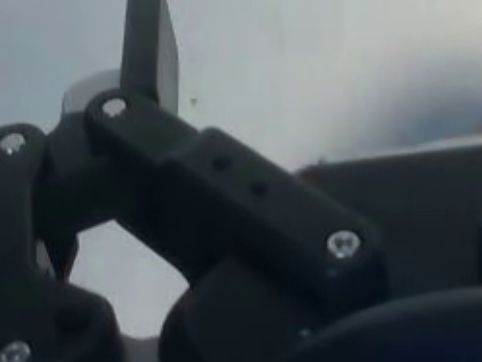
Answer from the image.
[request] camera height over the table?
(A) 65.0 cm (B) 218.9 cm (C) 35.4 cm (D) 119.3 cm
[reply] (C) 35.4 cm
